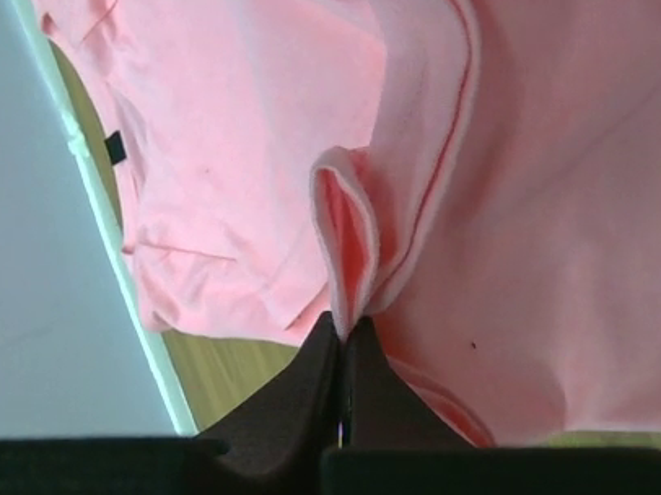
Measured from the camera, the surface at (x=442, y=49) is 14 centimetres away.
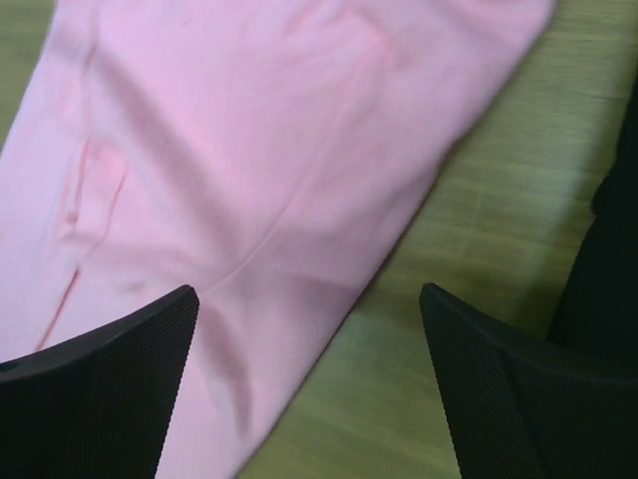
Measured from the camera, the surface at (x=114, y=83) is 22 centimetres away.
